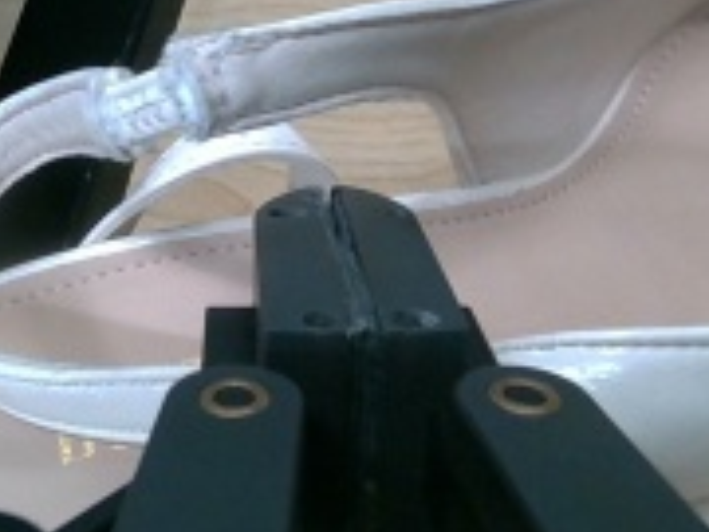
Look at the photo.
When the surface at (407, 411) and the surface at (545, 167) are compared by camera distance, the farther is the surface at (545, 167).
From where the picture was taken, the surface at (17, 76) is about 20 centimeters away.
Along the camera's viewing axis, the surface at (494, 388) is 8 centimeters out.
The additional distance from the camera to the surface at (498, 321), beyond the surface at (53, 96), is 4 centimeters.
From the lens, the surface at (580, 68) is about 16 centimeters away.
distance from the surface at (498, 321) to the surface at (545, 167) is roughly 3 centimeters
